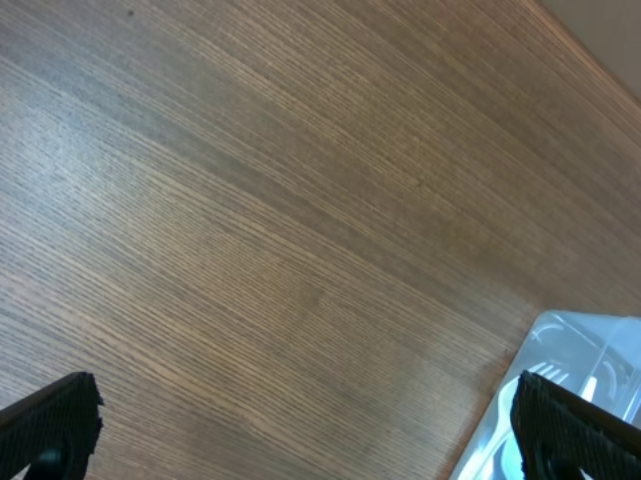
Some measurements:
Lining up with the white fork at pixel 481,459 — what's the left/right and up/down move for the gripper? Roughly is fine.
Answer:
The offset is 127 mm to the right and 210 mm down.
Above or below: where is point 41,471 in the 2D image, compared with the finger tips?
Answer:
In the 2D image, point 41,471 is below the finger tips.
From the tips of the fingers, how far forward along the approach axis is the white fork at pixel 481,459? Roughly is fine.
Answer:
Something like 142 mm.
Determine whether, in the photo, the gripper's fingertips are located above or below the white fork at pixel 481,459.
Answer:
The gripper's fingertips appear above the white fork at pixel 481,459 in the photo.
